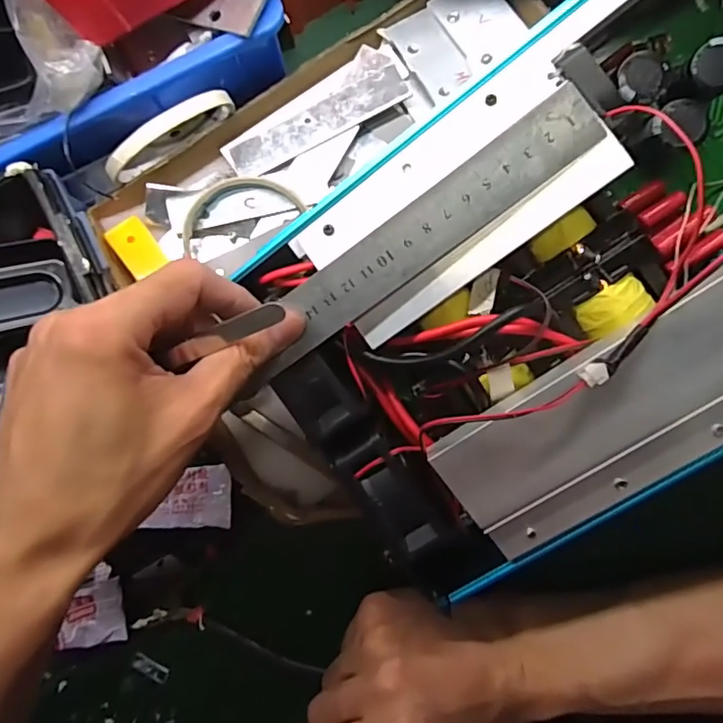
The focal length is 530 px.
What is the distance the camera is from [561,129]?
208mm

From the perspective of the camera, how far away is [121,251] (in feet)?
1.01

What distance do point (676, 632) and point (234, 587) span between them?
0.24 metres

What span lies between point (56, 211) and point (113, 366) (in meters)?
0.15

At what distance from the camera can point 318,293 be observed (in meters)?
0.23

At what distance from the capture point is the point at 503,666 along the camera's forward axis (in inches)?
11.25

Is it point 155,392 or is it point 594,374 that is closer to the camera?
point 155,392

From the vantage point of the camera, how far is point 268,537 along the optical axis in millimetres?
342

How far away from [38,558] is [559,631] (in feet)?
0.82

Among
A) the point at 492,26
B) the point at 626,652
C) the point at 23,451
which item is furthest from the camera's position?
the point at 492,26

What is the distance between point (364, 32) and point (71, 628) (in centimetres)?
40.7

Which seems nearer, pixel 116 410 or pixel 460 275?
pixel 116 410

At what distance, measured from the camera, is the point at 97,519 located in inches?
6.91

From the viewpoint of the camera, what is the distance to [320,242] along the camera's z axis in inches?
9.55

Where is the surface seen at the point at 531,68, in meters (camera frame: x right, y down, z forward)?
(0.071, -0.123, 0.214)

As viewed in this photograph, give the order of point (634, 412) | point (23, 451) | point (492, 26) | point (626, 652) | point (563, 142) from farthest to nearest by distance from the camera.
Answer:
point (492, 26) → point (626, 652) → point (634, 412) → point (563, 142) → point (23, 451)

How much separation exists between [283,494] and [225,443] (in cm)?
4.6

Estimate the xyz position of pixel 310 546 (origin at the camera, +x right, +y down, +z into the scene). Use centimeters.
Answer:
(-3.3, 11.4, 34.3)

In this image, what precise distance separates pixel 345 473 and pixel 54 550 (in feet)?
0.39

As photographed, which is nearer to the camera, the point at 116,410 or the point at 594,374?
the point at 116,410

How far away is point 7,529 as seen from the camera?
168mm

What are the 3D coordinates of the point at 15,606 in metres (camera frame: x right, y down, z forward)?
(-0.107, 0.075, 0.165)

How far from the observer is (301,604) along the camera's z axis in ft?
1.10
